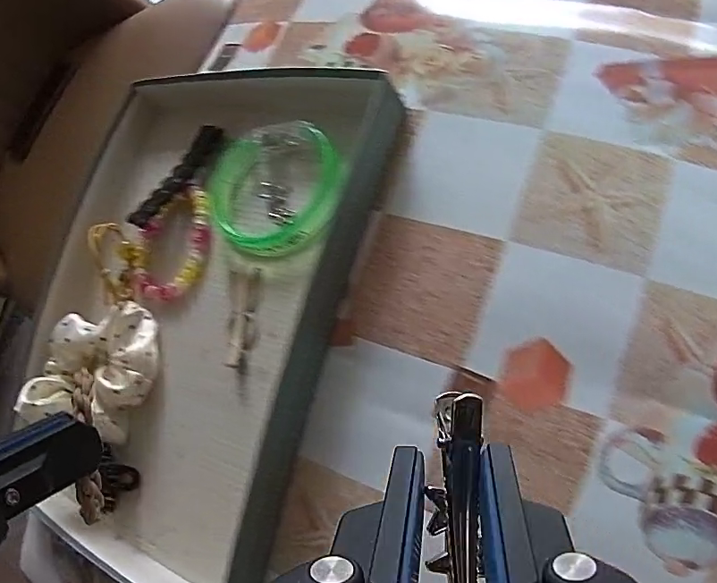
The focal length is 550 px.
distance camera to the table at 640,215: 22.6 centimeters.
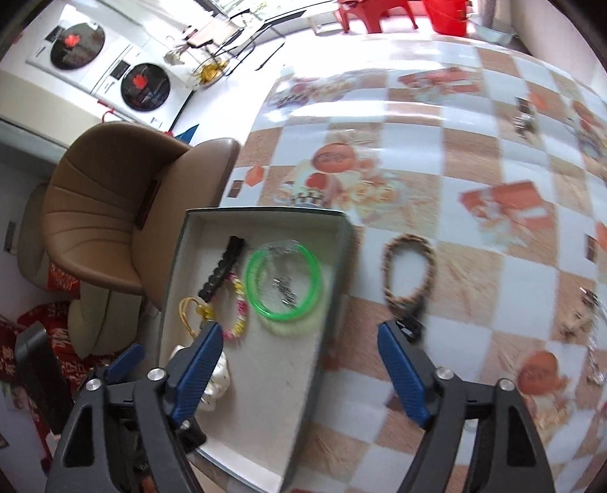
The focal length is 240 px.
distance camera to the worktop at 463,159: 18.9 centimeters.
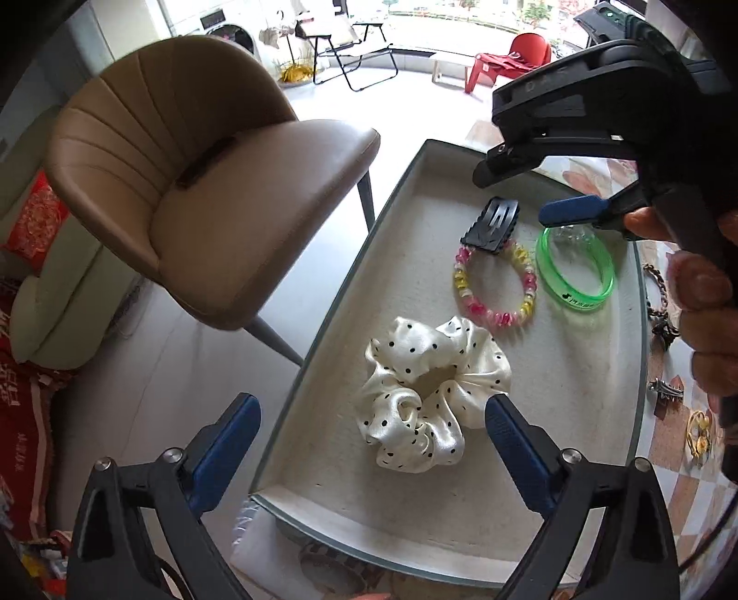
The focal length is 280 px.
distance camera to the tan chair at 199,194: 45.0 centimeters.
